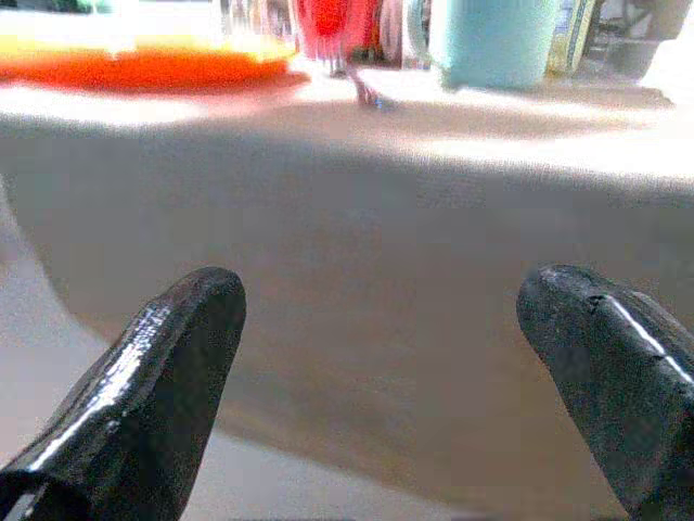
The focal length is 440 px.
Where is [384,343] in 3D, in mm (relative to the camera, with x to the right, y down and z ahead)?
(15, 36, 175)

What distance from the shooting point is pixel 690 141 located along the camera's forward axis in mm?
159

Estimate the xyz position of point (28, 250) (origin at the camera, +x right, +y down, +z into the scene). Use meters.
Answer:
(-0.161, -0.002, 0.223)

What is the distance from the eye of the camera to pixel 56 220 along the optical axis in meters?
0.20

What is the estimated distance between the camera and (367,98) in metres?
0.23

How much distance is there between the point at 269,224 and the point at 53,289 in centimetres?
14.6

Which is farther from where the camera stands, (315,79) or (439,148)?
(315,79)

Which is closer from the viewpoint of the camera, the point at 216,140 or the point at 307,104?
the point at 216,140

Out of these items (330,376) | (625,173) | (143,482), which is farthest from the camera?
(330,376)

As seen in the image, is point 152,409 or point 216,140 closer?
point 152,409

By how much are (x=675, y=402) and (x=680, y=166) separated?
0.10 metres

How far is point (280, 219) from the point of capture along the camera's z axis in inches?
6.40

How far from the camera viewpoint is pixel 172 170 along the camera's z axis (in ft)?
0.55

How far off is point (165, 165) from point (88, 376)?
0.12 meters

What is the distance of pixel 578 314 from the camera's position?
79 mm

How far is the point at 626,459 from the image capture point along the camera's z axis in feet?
0.23

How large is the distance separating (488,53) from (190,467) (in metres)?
0.28

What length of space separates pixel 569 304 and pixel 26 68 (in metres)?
0.26

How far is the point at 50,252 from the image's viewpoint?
215mm

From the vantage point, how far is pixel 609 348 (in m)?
0.07

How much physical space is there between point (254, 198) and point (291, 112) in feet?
0.15

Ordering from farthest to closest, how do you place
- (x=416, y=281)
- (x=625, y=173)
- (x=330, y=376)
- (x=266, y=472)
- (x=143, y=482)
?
1. (x=266, y=472)
2. (x=330, y=376)
3. (x=416, y=281)
4. (x=625, y=173)
5. (x=143, y=482)

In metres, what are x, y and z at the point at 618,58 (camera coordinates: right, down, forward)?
(0.272, -0.194, 0.435)
